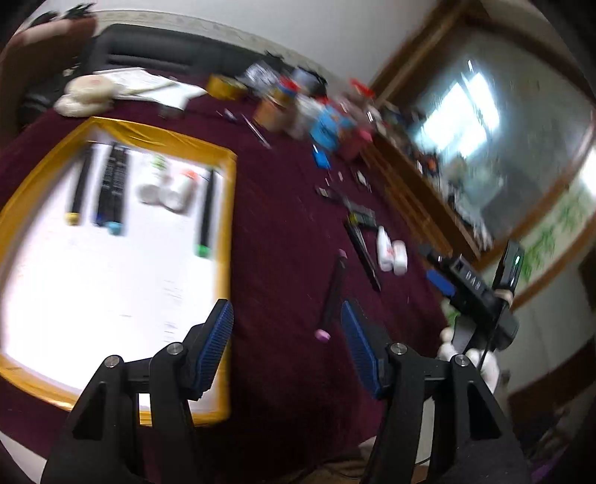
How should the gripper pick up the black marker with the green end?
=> Close the fingers gently across the middle of its barrel and lift it straight up off the white surface.
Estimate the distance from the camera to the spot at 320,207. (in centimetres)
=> 41.5 cm.
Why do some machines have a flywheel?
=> A flywheel stores rotational energy and helps keep the machine's speed steady.
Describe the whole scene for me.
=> A table covered with a dark maroon cloth holds a yellow-edged white board with markers and small white bottles on it. More markers, bottles, jars and other clutter lie across the cloth, with a dark sofa and a wood-framed mirror behind. Black gripper fingers with blue pads show at the bottom, and another gripper is at the right.
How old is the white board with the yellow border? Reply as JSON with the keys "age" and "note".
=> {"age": null, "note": "The photo can't show how old the board is."}
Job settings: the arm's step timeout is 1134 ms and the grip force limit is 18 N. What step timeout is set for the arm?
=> The step timeout is set to 1134 ms.
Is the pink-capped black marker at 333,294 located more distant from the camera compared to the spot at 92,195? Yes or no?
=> Yes.
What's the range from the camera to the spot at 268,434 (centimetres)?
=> 14.6 cm.
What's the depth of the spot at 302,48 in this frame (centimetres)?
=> 128.0 cm.
